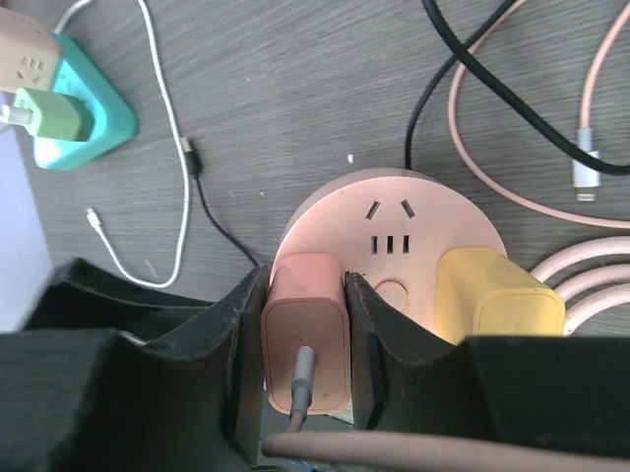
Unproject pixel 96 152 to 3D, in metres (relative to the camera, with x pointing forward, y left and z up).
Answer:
(0.377, 0.216, 0.081)

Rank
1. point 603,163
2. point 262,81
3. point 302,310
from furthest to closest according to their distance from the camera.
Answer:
point 262,81, point 603,163, point 302,310

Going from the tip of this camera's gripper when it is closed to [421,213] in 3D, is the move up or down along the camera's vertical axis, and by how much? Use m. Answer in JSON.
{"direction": "up", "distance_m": 0.026}

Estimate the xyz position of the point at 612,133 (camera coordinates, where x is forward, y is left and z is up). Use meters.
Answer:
(0.151, -0.117, 0.041)

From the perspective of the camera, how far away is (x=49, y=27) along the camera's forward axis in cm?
41.8

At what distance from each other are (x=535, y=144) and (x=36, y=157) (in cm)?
45.1

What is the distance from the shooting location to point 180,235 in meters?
0.354

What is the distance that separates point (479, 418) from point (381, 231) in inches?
4.50

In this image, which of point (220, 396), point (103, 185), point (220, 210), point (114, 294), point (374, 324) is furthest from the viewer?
point (103, 185)

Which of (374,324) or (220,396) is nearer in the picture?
(220,396)

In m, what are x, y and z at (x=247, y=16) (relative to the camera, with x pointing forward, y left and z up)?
(0.248, 0.045, 0.142)

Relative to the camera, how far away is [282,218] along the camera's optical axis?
10.76 inches

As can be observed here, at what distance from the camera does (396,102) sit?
0.202 m

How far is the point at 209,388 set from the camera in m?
0.062

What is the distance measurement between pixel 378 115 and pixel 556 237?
0.349 ft

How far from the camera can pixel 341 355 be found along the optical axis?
123mm

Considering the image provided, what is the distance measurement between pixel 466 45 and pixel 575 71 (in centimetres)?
4.6

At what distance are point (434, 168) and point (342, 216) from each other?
7.6cm

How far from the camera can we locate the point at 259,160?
273 mm

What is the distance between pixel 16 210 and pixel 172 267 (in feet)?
1.403

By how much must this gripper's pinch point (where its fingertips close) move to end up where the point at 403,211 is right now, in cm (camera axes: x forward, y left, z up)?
(0.0, -3.6, 2.7)

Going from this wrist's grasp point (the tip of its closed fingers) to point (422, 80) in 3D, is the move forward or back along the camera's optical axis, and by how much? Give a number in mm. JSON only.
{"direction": "forward", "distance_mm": 42}

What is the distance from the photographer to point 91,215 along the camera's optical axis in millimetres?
454

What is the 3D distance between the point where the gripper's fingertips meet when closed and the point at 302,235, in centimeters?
1.8

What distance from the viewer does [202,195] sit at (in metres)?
0.318

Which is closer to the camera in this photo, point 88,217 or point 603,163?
point 603,163

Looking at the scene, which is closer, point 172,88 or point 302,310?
point 302,310
